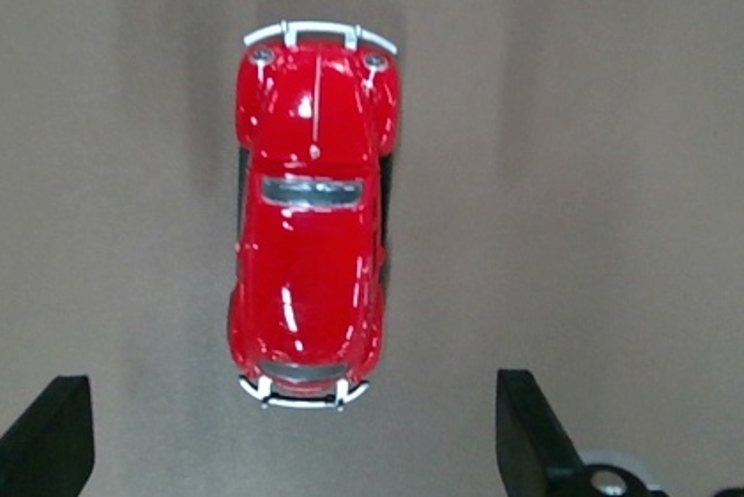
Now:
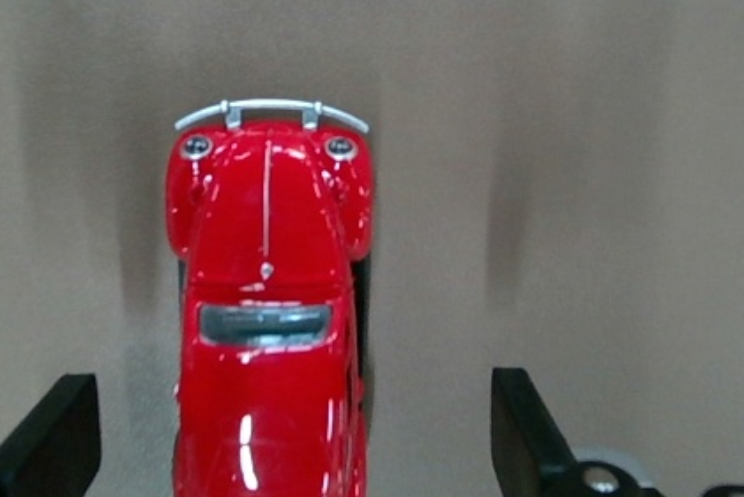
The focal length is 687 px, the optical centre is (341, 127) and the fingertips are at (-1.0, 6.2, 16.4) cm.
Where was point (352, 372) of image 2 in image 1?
[377, 239]
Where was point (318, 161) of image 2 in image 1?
[358, 72]
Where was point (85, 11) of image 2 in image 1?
out of view
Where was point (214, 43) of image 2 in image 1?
out of view
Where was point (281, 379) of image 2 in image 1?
[321, 234]
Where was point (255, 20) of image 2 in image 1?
out of view
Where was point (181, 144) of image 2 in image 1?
[249, 53]
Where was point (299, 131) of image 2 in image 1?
[343, 49]
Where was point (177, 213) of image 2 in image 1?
[244, 107]
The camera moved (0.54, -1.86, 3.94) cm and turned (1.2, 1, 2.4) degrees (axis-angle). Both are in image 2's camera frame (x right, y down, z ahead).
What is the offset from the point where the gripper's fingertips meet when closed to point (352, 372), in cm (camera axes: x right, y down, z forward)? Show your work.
Same point in image 1: (377, 239)
Lens distortion: small
Corrected for the turn = (377, 239) rotated by (-1.2, -1, -2.4) degrees = (370, 252)
Disparity in y = 252 - 372 = -120 px
Pixels from centre = 252 - 127 = 125 px
Depth = (focal length · move down - pixels from centre · move ahead) / disparity = (687 · (-1.86) - 125 · 3.94) / (-120) = (-1277.82 - 492.5) / (-120) = -1770.32 / (-120) = 14.8 cm
Right of the camera = (x - centre x) · depth / focal length = (352 - 341) · 14.8 / 687 = 0.2 cm
Down from the camera = (y - centre y) · depth / focal length = (372 - 127) · 14.8 / 687 = 5.3 cm
Offset = (right, down, depth) - fingertips = (0.2, 5.3, 14.8) - (-1.0, 6.2, 16.4) = (1.2, -0.9, -1.6) cm
Between the fingers? maybe
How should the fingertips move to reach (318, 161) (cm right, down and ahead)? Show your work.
Same point in image 1: (358, 72)
Lens distortion: small
Corrected for the turn = (358, 72) rotated by (-1.2, -1, -2.4) degrees = (344, 86)
Disparity in y = 86 - 161 = -75 px
Pixels from centre = 86 - 127 = -41 px
Depth = (focal length · move down - pixels from centre · move ahead) / disparity = (687 · (-1.86) - (-41) · 3.94) / (-75) = (-1277.82 - (-161.54)) / (-75) = -1116.28 / (-75) = 14.9 cm
Right of the camera = (x - centre x) · depth / focal length = (318 - 341) · 14.9 / 687 = -0.5 cm
Down from the camera = (y - centre y) · depth / focal length = (161 - 127) · 14.9 / 687 = 0.7 cm
Offset = (right, down, depth) - fingertips = (-0.5, 0.7, 14.9) - (-1.0, 6.2, 16.4) = (0.5, -5.5, -1.5) cm
Between the fingers? no
